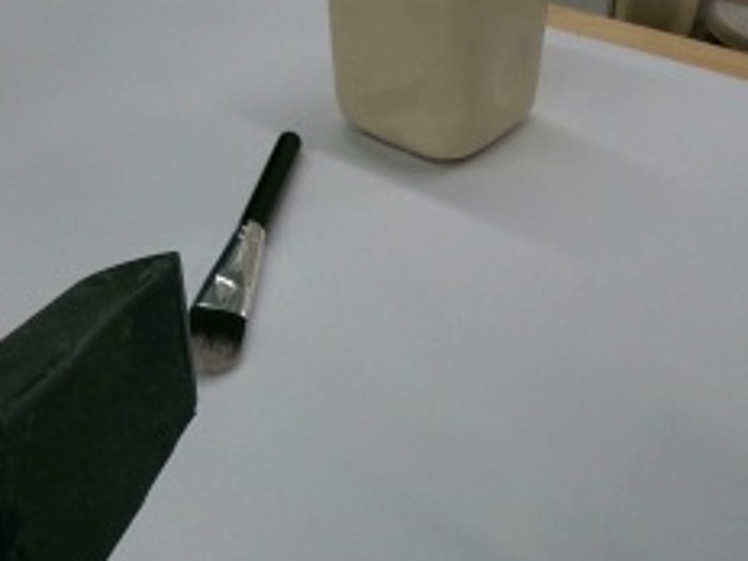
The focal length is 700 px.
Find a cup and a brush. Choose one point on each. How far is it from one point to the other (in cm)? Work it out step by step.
Cup: at (440, 4), depth ~ 26.9 cm
Brush: at (246, 253), depth ~ 25.7 cm
Gap across the image ~ 11.8 cm
Depth gap = 26.9 - 25.7 = 1.2 cm
Distance = sqrt(gap across the image**2 + depth gap**2) = sqrt(11.8**2 + 1.2**2) = 11.9 cm
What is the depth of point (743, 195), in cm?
31.1
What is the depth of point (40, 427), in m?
0.062
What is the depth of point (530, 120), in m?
0.359
